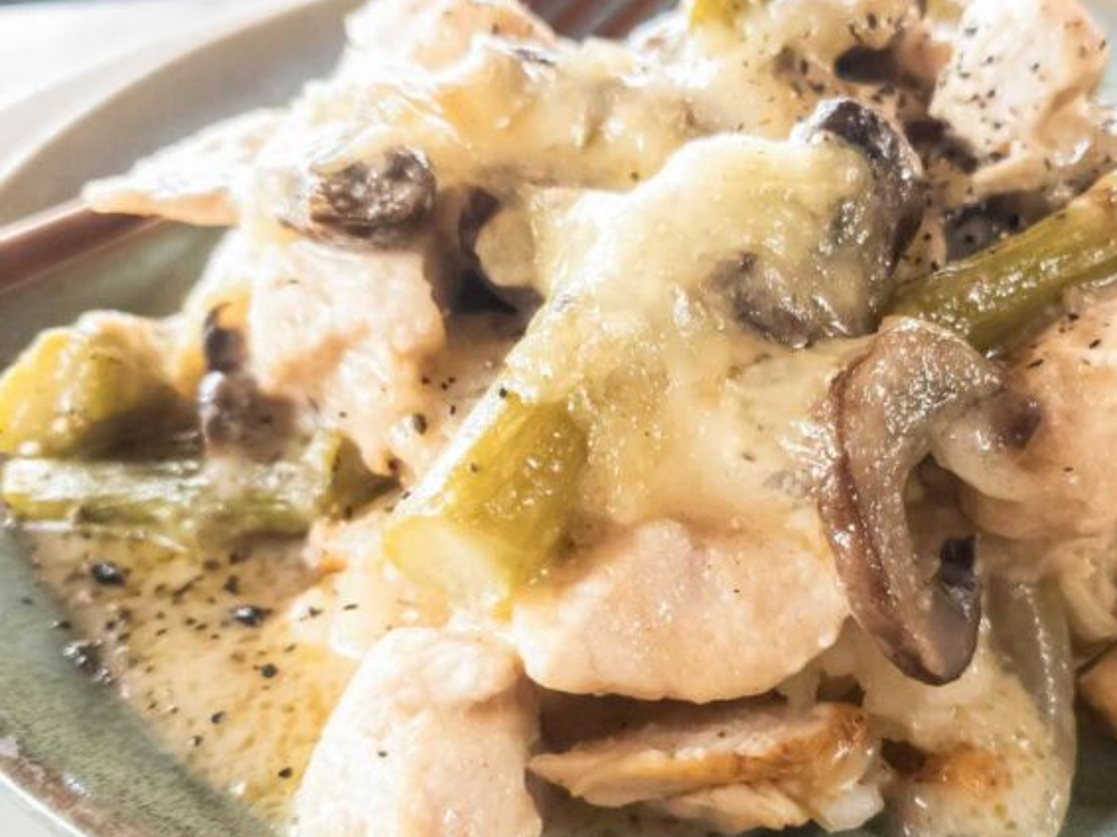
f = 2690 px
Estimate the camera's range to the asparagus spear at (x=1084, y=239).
I'd say 370 millimetres.
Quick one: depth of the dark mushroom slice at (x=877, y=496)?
331 millimetres.
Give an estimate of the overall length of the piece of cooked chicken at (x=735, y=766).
43 millimetres, roughly.
